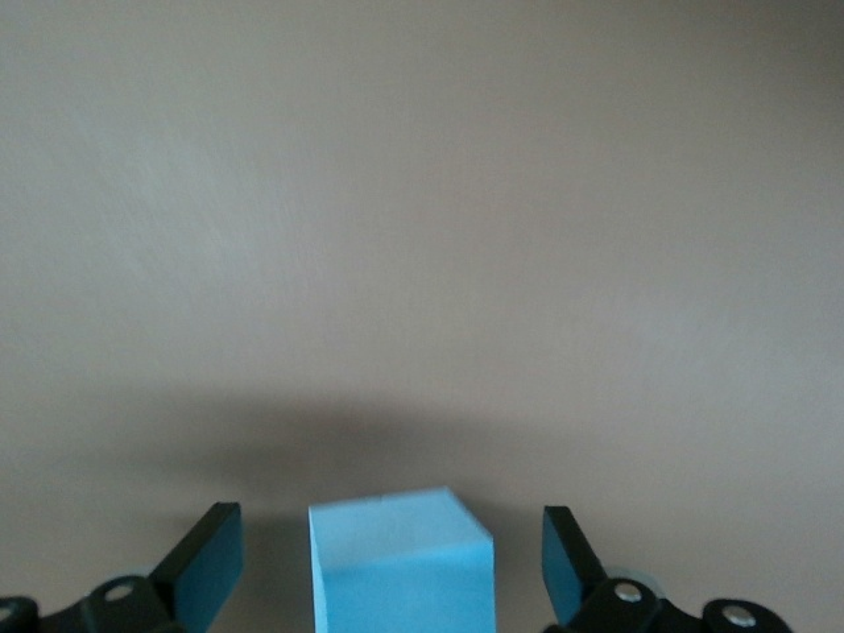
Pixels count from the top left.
* **the blue block seen at column 398, row 561 fingertip range:** 14 millimetres
